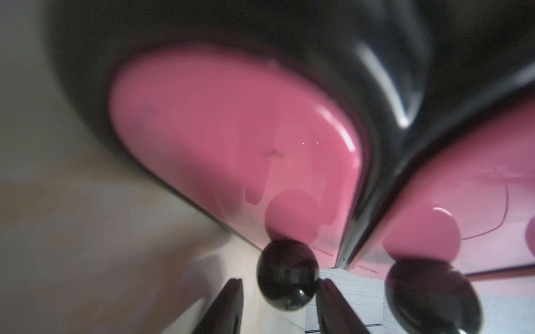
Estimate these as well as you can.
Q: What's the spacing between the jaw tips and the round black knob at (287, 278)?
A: Approx. 1.9 centimetres.
